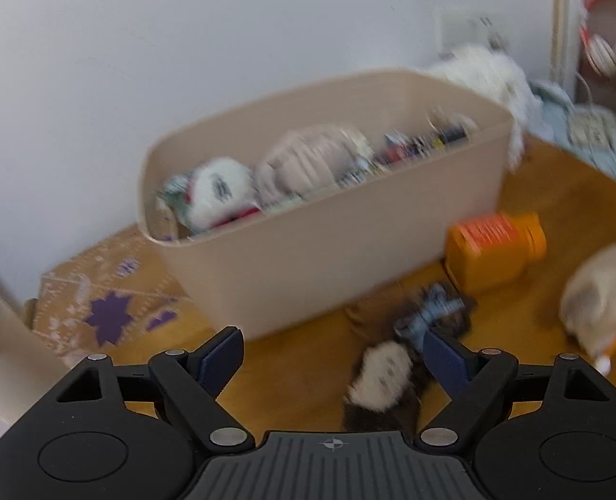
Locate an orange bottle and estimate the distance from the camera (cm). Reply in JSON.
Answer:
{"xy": [494, 250], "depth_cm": 23.5}

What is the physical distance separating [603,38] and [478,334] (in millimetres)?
758

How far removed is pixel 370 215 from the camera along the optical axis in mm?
221

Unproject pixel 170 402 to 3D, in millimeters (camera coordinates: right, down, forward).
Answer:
(-33, 36, 75)

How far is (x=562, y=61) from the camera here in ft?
1.97

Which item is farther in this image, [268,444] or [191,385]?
[191,385]

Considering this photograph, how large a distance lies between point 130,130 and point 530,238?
452mm

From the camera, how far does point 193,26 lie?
0.35 metres

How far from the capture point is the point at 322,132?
0.922ft

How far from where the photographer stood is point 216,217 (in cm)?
24.3

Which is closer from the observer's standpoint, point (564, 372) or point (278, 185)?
point (564, 372)

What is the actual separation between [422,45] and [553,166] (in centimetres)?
28.4

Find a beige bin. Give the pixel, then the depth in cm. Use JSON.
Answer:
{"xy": [336, 241], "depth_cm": 22.4}

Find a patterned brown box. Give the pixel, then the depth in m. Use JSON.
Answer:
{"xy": [106, 303], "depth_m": 0.344}

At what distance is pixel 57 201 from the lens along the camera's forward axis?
0.39 m

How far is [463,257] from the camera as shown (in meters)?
0.24

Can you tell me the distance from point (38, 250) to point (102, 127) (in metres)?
0.21

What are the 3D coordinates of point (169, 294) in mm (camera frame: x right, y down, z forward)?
(-139, 44, 338)

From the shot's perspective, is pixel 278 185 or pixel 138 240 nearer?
pixel 278 185

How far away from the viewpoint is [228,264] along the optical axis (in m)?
0.21
